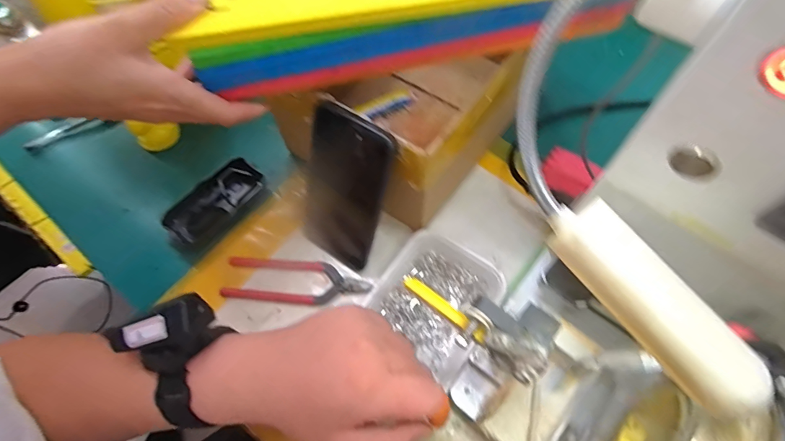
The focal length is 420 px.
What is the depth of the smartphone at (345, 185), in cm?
38.8
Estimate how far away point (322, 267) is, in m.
0.422
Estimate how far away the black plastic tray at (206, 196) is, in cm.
46.2
